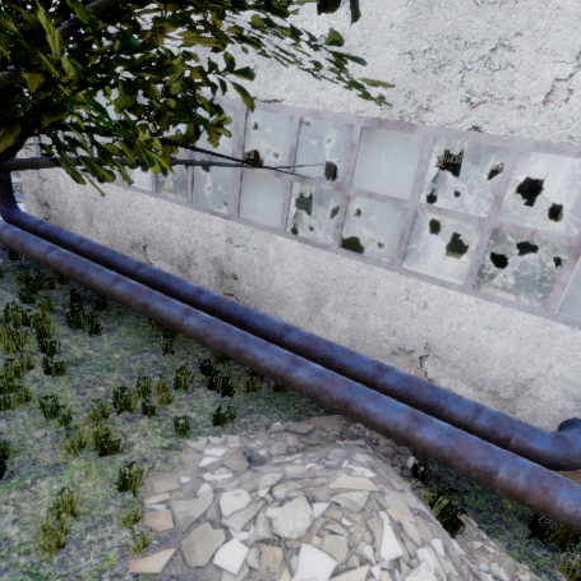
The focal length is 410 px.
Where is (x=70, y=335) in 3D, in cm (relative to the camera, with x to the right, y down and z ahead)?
(-491, 104, 915)

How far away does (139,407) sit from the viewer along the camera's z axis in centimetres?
719

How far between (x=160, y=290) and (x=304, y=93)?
17.2ft

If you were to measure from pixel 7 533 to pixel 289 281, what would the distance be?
635 centimetres

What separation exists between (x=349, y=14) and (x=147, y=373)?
7.40 meters

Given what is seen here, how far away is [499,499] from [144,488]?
552 cm

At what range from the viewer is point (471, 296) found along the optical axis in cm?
705

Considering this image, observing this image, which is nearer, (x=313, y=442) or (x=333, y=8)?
(x=333, y=8)

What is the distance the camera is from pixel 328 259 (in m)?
8.44

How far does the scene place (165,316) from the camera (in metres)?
8.31

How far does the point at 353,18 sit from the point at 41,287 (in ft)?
35.5

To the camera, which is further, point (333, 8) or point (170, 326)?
point (170, 326)

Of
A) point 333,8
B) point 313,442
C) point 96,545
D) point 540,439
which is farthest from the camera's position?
point 313,442

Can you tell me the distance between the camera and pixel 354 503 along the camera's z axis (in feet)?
15.3

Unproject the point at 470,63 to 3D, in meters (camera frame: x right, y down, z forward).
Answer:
(2.68, -3.34, 6.37)

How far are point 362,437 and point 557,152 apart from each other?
5.41 m

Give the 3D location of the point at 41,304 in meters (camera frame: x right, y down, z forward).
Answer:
(-5.60, 0.36, 9.27)

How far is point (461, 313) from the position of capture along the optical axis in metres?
7.20

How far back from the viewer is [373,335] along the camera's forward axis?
8.26 m

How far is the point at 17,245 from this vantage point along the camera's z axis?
432 inches

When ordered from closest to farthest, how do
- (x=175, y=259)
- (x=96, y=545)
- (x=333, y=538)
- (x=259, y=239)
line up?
(x=333, y=538) < (x=96, y=545) < (x=259, y=239) < (x=175, y=259)

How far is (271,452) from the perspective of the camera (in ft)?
21.5

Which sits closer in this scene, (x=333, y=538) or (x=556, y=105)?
(x=333, y=538)
